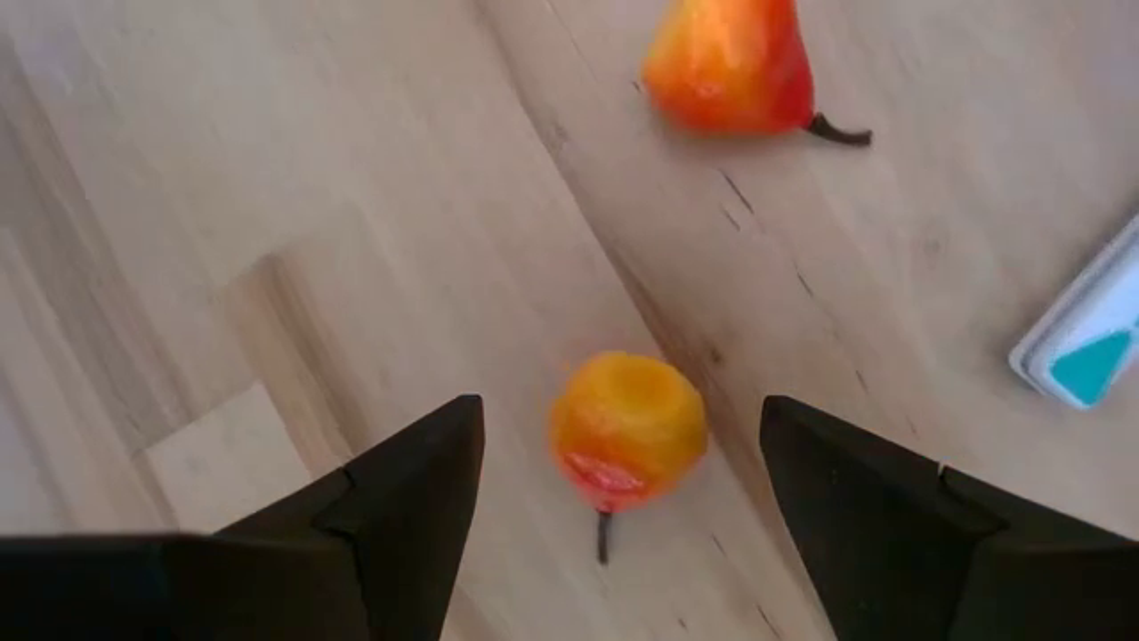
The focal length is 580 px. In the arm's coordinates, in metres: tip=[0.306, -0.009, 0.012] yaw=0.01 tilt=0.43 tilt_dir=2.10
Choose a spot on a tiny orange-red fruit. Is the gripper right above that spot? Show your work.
Tiny orange-red fruit: at (627, 428)
Where the gripper would land: (627, 426)
Offset right in the picture: about 0.000 m
Offset up in the picture: about 0.000 m
Picture right, in the arm's axes = (cos(yaw), sin(yaw)) = (cos(0.01), sin(0.01)) = (1.000, 0.010)
Picture up, in the arm's axes = (-sin(yaw), cos(yaw)) = (-0.010, 1.000)
Move = offset right * picture right + offset up * picture up = 0.000 * (1.000, 0.010) + 0.000 * (-0.010, 1.000) = (0.000, 0.000) m
Goal = tip + move = (0.306, -0.009) + (0.000, 0.000) = (0.306, -0.009) m
Length of the move = sqrt(0.000^2 + 0.000^2) = 0.000 m
Lined up (within 0.02 m)? 0.000 < 0.02, so yes
